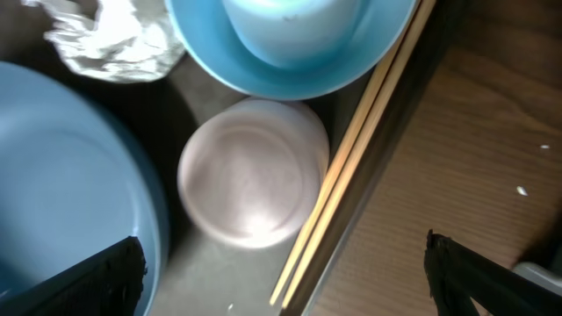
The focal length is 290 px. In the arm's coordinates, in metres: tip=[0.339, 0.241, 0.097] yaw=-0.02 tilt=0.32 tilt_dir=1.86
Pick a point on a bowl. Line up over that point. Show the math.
Bowl: at (202, 23)
Spot straight below the gripper: (282, 239)
Offset right in the picture ≈ -0.048 m
Offset up in the picture ≈ 0.099 m
Picture right, in the arm's axes = (cos(yaw), sin(yaw)) = (cos(-0.02), sin(-0.02)) = (1.000, -0.020)
Picture up, in the arm's axes = (-sin(yaw), cos(yaw)) = (0.020, 1.000)
Move = offset right × picture right + offset up × picture up = -0.048 × (1.000, -0.020) + 0.099 × (0.020, 1.000) = (-0.046, 0.100) m
New position = tip + move = (0.339, 0.241) + (-0.046, 0.100) = (0.293, 0.341) m
Length of the move = √((-0.046)² + 0.100²) = 0.110 m
Lined up before moving (within 0.02 m)? 0.110 ≥ 0.02, so no
